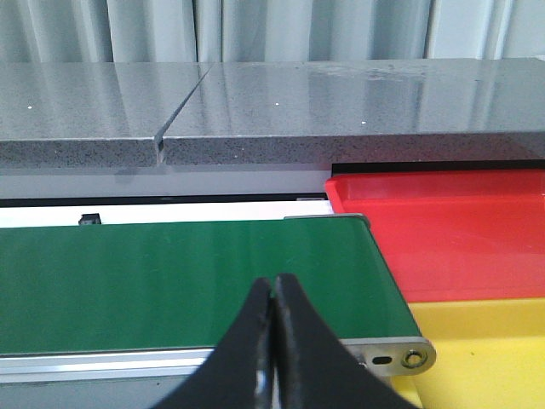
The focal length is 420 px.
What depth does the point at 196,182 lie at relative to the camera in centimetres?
56.2

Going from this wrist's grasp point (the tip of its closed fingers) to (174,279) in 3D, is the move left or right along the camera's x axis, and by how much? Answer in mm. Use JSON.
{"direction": "left", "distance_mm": 74}

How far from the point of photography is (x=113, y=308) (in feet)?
0.927

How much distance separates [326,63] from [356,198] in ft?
1.884

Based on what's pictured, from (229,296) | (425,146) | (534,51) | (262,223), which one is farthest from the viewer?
(534,51)

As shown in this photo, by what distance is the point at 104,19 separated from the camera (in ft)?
3.546

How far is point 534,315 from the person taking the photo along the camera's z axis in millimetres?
339

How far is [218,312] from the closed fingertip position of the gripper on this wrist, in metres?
0.172

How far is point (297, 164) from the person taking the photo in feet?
1.800

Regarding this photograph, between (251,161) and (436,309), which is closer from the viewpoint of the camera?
(436,309)

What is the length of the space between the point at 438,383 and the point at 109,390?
0.736 ft

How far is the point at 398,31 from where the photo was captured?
1050mm

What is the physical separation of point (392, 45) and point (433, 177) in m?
0.630

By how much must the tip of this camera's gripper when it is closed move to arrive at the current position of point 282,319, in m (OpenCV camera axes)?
(0.000, -0.006, -0.028)

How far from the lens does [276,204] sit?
0.563 m

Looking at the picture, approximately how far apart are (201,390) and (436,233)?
1.541 ft

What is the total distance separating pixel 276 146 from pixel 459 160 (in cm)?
23.5

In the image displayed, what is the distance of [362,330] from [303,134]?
31.2 centimetres

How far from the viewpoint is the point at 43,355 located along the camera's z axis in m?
0.248

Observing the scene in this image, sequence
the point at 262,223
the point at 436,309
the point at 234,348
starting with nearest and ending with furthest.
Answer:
the point at 234,348 < the point at 436,309 < the point at 262,223

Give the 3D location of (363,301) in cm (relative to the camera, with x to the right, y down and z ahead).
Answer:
(6.3, 7.2, 28.5)

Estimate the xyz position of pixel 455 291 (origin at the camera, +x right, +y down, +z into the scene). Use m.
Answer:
(0.173, 0.091, 0.394)

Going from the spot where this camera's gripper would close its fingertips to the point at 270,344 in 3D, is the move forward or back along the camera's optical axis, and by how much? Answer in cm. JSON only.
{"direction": "back", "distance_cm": 3.3}

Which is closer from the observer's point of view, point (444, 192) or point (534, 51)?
point (444, 192)

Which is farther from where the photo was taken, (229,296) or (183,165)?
(183,165)

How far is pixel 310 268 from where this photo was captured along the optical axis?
1.044 ft

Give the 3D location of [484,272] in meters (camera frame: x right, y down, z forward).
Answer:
(0.213, 0.077, 0.422)
